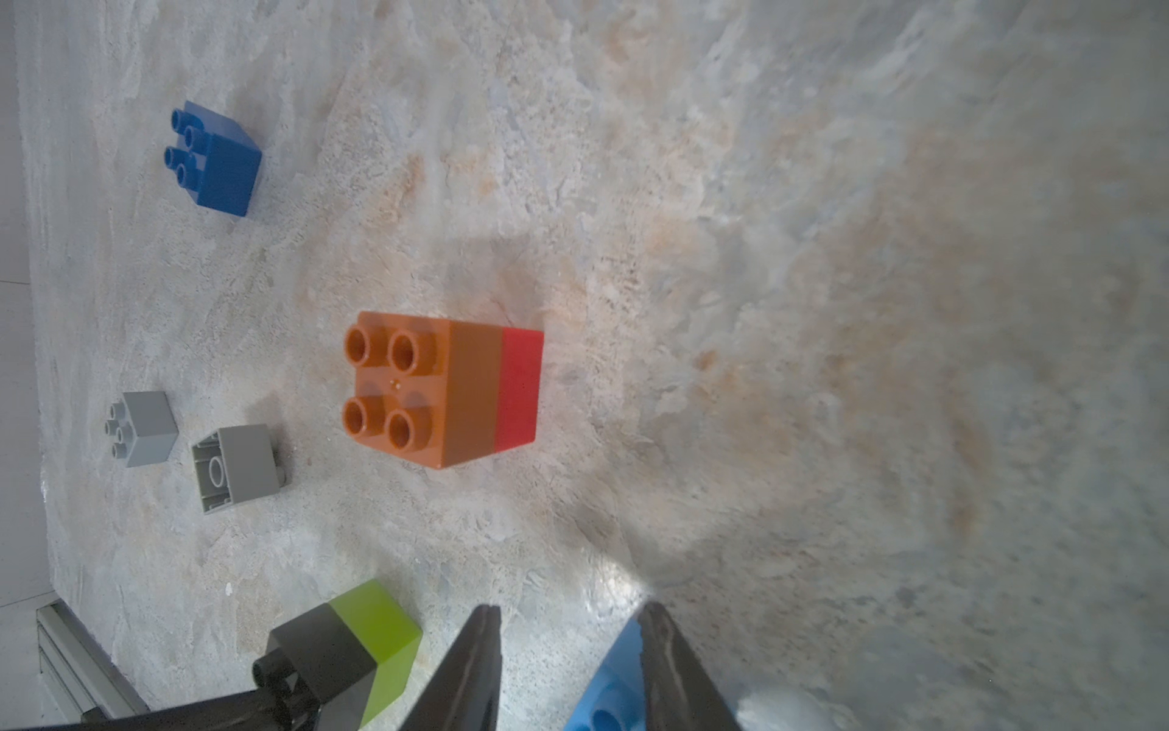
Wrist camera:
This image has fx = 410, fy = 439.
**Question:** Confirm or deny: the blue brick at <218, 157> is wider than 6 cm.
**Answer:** no

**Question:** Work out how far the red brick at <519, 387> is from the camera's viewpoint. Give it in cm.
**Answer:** 11.6 cm

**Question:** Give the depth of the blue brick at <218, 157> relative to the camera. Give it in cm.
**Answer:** 18.7 cm

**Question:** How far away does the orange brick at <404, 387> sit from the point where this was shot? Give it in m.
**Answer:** 0.098 m

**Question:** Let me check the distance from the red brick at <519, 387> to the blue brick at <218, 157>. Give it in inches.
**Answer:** 7.4 in

